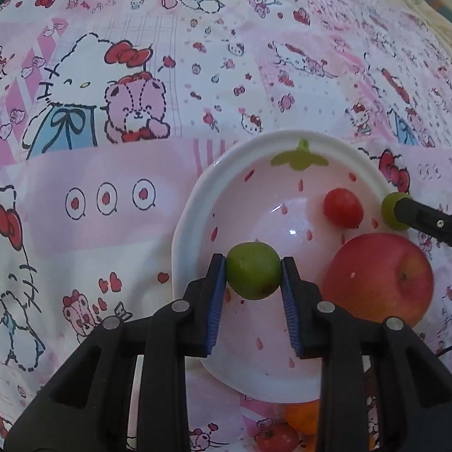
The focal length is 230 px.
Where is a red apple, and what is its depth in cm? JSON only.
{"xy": [379, 277], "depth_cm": 11.5}
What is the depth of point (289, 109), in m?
0.17
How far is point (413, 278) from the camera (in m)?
0.11
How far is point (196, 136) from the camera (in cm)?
14.2
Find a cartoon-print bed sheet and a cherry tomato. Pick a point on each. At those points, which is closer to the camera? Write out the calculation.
Cartoon-print bed sheet: at (100, 158), depth ~ 11.5 cm
Cherry tomato: at (343, 207), depth ~ 16.6 cm
Comparison: 11.5 < 16.6
Closer to the camera: cartoon-print bed sheet
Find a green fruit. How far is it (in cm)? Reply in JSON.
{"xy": [253, 269], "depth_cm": 10.7}
